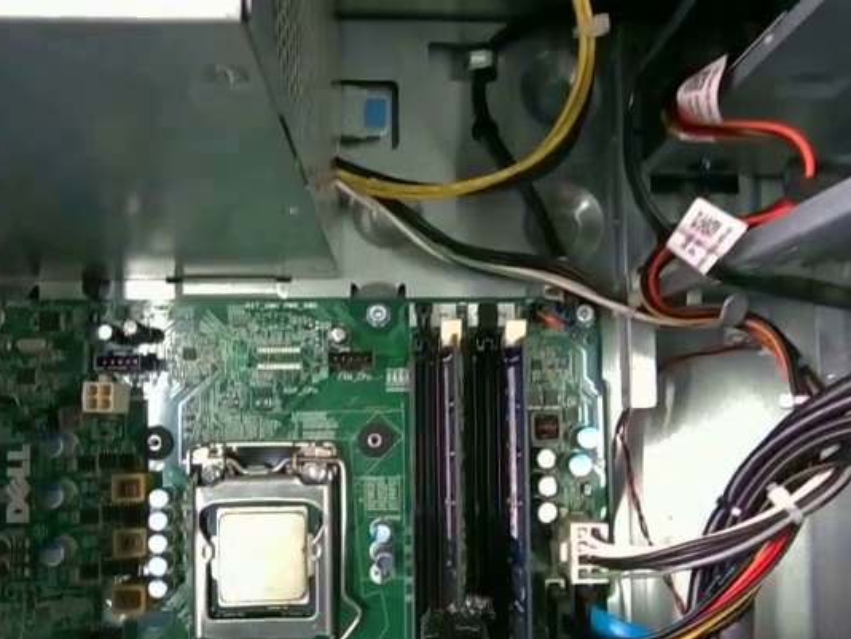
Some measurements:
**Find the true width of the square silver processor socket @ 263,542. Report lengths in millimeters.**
32 millimeters

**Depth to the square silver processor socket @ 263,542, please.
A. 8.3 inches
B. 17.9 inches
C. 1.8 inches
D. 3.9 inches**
A

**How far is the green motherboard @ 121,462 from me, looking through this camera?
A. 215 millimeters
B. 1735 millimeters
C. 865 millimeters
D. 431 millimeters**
A

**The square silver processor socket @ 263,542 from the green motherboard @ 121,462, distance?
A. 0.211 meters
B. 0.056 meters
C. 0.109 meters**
B

